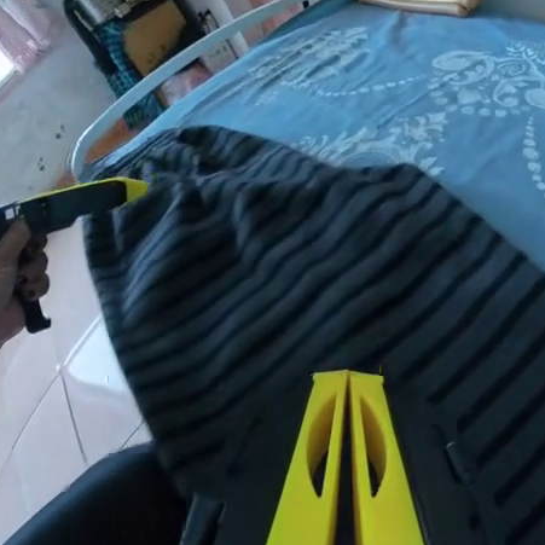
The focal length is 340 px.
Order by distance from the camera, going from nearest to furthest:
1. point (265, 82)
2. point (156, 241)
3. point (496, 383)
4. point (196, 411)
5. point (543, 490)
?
1. point (543, 490)
2. point (496, 383)
3. point (196, 411)
4. point (156, 241)
5. point (265, 82)

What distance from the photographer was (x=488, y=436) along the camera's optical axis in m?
0.194

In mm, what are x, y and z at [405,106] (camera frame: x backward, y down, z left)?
(-508, -279, -193)

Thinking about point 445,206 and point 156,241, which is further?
point 156,241

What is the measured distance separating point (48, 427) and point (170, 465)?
1.766 metres

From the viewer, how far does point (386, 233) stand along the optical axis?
337 mm

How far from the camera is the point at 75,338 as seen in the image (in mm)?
1739

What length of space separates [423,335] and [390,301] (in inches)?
1.76

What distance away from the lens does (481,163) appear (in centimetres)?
38.4

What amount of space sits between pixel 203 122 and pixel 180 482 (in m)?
0.708

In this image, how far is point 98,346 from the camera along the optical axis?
1600 mm

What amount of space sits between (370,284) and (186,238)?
24.2cm

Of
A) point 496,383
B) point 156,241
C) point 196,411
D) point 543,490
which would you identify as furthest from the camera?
point 156,241

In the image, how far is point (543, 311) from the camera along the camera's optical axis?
0.712 ft

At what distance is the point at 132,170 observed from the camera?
580 mm

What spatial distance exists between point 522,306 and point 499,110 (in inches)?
14.65

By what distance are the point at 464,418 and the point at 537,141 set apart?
0.402 m

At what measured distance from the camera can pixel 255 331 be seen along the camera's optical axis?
0.346 m

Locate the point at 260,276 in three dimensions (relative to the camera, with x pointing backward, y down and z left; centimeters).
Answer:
(-38.6, 0.4, 1.4)

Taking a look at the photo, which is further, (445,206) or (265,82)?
(265,82)

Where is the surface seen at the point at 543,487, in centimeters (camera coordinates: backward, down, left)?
(-15.2, 14.0, -19.0)

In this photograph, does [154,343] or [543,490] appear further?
[154,343]

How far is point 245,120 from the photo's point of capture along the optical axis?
2.201 feet
